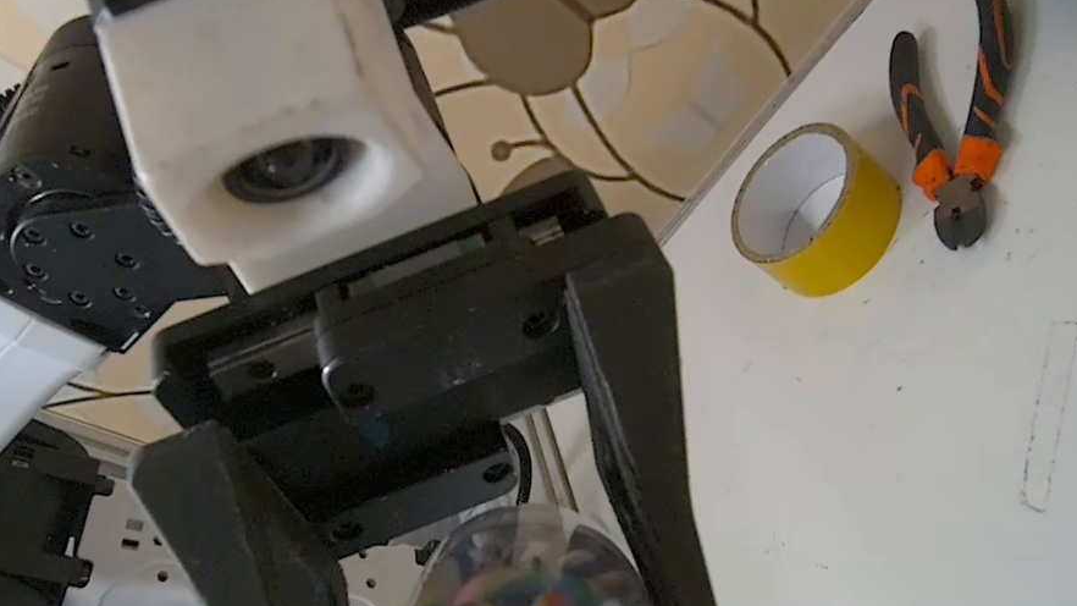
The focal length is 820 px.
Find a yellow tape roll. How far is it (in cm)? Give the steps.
Location: (812, 222)
Edges: (758, 161), (872, 267)
Span in the image = √((872 − 758)² + (267 − 161)²) = 156 px
Physical span ≈ 9.9 cm
Distance = focal length × physical span ÷ span in the image = 820 × 9.9 ÷ 156 = 52.0 cm
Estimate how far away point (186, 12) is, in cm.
9.2
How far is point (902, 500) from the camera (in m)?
0.435
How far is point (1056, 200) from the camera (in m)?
0.418
